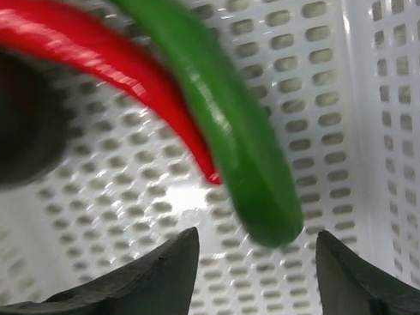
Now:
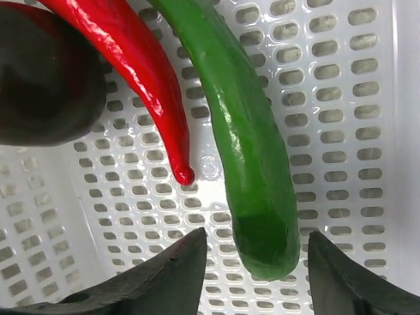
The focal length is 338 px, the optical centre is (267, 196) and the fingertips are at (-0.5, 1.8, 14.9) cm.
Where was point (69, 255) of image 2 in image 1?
[40, 293]
